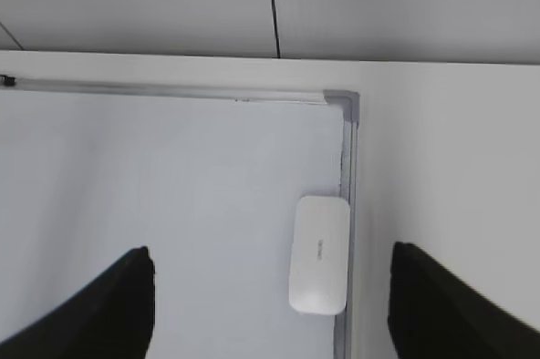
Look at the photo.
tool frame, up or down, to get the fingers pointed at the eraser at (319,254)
down
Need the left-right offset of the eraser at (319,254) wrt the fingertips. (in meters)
right: 0.062
